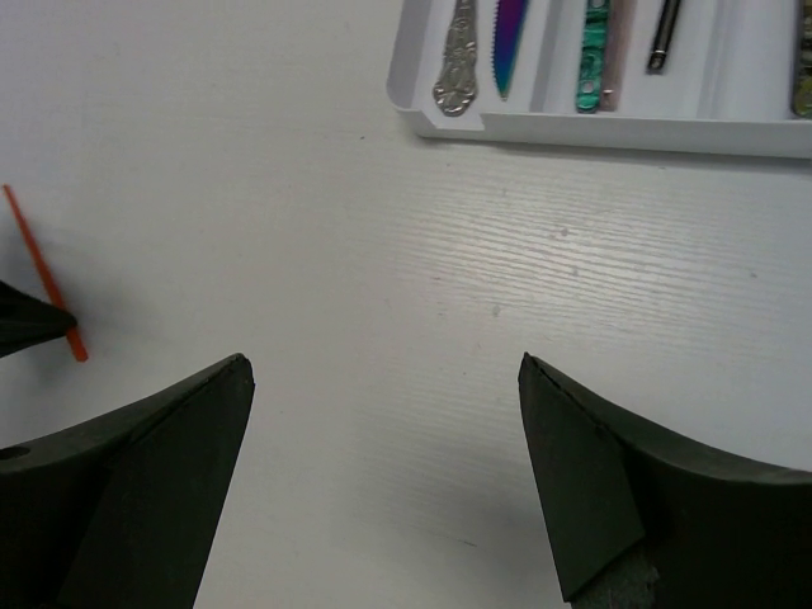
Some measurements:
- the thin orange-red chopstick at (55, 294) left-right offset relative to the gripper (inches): left 11
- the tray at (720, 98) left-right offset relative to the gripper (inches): right 6
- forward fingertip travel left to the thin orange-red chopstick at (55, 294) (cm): 18
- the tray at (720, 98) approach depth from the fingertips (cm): 15
